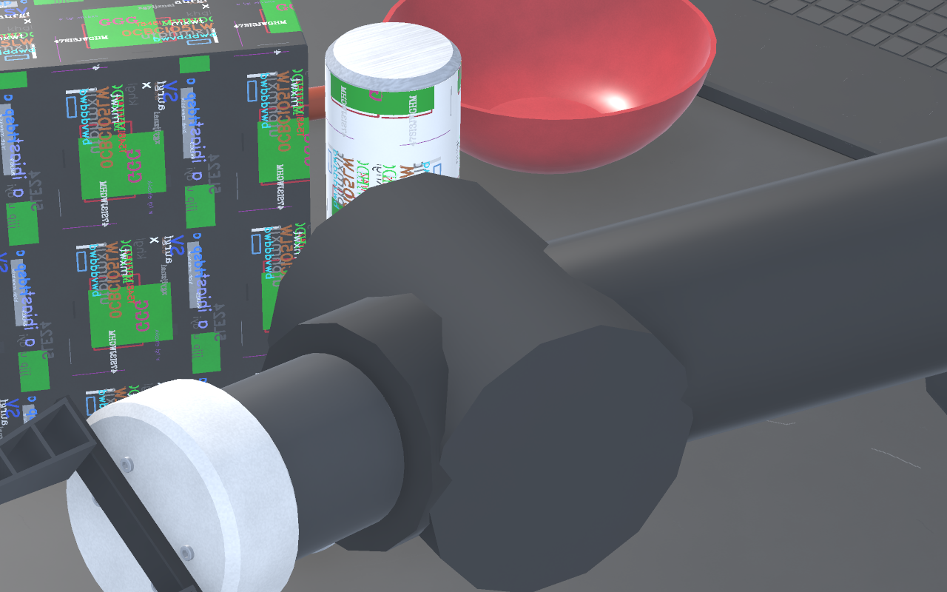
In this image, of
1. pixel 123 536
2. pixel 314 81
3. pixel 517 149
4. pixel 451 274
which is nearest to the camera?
pixel 123 536

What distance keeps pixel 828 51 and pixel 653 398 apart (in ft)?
2.284

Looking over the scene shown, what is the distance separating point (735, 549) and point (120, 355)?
285 mm

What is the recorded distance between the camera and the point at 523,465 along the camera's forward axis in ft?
3.222

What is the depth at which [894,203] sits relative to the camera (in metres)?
1.018

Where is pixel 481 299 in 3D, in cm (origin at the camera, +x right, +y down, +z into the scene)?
(0.3, 0.1, 98.2)

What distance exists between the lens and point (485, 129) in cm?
150.4

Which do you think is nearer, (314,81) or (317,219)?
(317,219)

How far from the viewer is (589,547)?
1019 millimetres

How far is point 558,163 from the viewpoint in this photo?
1524mm

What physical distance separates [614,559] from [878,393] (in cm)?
18.5

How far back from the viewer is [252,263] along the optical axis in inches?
50.96

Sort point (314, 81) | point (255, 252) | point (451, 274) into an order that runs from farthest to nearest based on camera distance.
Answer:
1. point (314, 81)
2. point (255, 252)
3. point (451, 274)

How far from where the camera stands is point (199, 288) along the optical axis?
1295 mm

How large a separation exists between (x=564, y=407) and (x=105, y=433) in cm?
15.8

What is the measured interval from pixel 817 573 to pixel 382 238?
346 mm

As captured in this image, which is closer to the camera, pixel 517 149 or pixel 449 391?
pixel 449 391

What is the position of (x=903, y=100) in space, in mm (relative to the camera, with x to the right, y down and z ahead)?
(236, -108, 1613)

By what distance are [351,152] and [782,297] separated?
0.451m

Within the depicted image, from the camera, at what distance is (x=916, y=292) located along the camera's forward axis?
101.2 cm

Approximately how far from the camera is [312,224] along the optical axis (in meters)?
1.516

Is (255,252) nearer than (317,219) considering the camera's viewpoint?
Yes

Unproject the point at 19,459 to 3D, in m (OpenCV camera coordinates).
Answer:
(-0.141, 0.051, 0.912)
